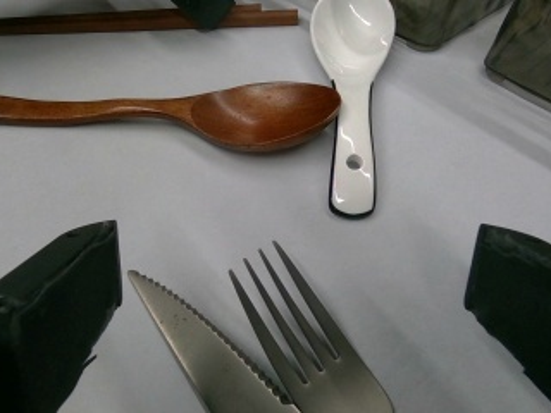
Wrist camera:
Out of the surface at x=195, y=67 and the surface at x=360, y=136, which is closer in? the surface at x=360, y=136
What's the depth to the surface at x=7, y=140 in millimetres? 176 mm
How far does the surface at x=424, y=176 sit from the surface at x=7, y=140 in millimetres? 194 mm
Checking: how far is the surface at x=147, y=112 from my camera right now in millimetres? 168 mm
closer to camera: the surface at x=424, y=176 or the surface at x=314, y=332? the surface at x=314, y=332
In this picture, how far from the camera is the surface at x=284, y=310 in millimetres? 123 mm
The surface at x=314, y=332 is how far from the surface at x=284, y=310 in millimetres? 12 mm
